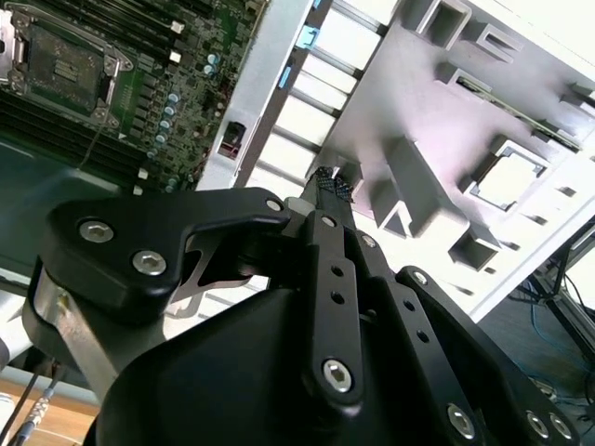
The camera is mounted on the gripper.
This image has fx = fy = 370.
Compare the depth of the spot at <212, 157> and the spot at <580, 56>. Which is farther? Return JSON.
Answer: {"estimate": "spot at <580, 56>"}
Compare the depth of the spot at <270, 174> and the spot at <342, 274>. Which is farther? Return JSON.
Answer: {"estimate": "spot at <270, 174>"}
Measure the straight-line distance from the spot at <270, 174> to the spot at <342, 274>. Give it in cm. Round it. Return JSON.
Answer: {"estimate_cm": 30}
i need the depth for the spot at <325, 27>
Give it in cm. Round it. Return JSON.
Answer: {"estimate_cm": 31}
i need the depth for the spot at <136, 125>
Give it in cm. Round it. Return JSON.
Answer: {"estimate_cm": 34}
The spot at <118, 76> is how far from the camera, in cm? Round it. Return JSON.
Answer: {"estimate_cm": 31}
